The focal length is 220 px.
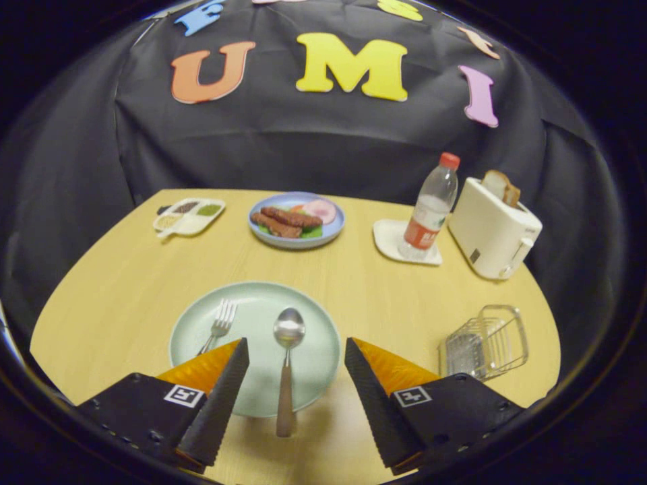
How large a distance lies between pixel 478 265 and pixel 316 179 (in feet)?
1.89

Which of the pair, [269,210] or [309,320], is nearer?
[309,320]

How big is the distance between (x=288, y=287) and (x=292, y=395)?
16.5 cm

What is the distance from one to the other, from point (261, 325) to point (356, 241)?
0.882 ft

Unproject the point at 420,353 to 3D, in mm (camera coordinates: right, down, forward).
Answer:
(142, 176, 242)

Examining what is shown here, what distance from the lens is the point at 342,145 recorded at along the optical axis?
0.63 meters

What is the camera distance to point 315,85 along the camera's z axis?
504 millimetres

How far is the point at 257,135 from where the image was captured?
611mm

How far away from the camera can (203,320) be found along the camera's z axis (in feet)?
0.80

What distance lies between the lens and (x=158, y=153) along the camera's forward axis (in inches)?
23.61

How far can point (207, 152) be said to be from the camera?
63.0 centimetres

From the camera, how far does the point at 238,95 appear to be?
20.06 inches

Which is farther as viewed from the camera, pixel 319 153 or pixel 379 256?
pixel 319 153

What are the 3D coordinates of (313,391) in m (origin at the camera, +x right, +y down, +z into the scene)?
(-0.005, 0.188, 0.185)

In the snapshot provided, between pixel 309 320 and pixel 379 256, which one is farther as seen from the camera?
pixel 379 256

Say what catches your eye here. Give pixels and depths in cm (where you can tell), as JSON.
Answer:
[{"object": "white divided dish", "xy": [189, 217], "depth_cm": 44.9}, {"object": "white coaster", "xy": [385, 236], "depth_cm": 45.7}, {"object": "pale green plate", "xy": [260, 306], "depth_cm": 28.3}, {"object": "spoon", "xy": [288, 357], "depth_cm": 22.4}, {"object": "white toaster", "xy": [493, 229]}, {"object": "wire cutlery holder", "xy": [486, 343]}]

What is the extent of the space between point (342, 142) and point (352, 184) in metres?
0.17

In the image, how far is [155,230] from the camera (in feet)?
1.36
